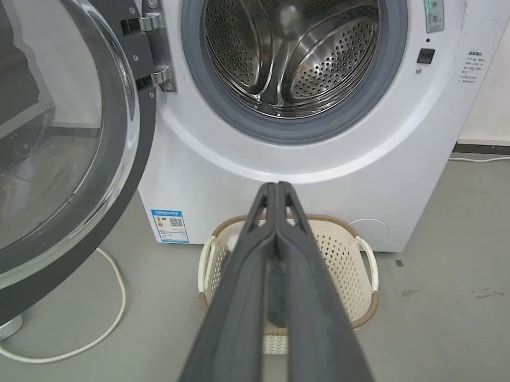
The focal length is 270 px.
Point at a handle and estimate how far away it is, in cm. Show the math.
Position in the image: (359, 240)
Endpoints: (362, 238), (378, 287)
Apparent span = sqrt((378 - 362)^2 + (287 - 238)^2) = 52 px
Physical span: about 9.5 cm
Distance from the camera = focal length * physical span / apparent span = 270 * 9.5 / 52 = 49.3 cm
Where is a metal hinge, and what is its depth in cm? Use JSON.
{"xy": [153, 27], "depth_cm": 38.5}
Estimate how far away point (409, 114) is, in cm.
46.5
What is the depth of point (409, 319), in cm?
56.6
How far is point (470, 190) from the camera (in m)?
0.919
